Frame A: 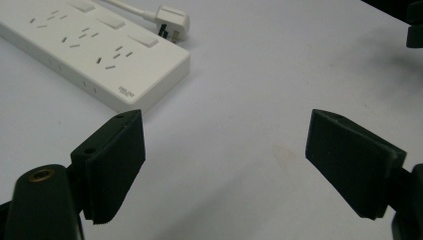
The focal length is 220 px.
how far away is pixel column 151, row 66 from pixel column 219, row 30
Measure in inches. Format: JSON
{"result_in": 5.2}

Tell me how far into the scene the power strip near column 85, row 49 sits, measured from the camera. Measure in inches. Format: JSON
{"result_in": 7.7}

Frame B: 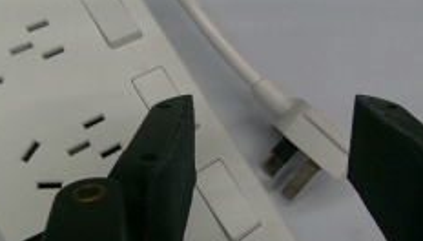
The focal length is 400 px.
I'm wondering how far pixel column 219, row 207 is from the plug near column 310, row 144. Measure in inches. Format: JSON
{"result_in": 1.7}

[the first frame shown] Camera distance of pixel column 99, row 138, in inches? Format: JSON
{"result_in": 3.1}

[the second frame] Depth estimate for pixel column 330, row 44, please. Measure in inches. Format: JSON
{"result_in": 8.2}

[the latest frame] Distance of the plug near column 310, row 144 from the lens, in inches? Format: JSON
{"result_in": 6.1}

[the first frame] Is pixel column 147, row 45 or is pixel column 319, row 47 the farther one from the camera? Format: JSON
{"result": "pixel column 319, row 47"}

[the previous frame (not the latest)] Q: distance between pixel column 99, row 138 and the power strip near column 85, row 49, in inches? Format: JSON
{"result_in": 6.2}

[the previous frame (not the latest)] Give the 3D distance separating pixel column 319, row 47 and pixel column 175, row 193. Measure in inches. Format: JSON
{"result_in": 10.9}

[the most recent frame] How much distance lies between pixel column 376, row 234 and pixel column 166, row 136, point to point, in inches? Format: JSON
{"result_in": 5.3}

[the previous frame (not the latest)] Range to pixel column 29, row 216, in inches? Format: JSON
{"result_in": 2.0}

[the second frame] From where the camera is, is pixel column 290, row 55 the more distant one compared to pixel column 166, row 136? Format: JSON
{"result": true}

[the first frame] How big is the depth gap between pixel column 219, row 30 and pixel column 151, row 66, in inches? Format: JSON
{"result_in": 3.6}

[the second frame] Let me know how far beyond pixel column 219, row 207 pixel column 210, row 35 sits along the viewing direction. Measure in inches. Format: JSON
{"result_in": 1.0}

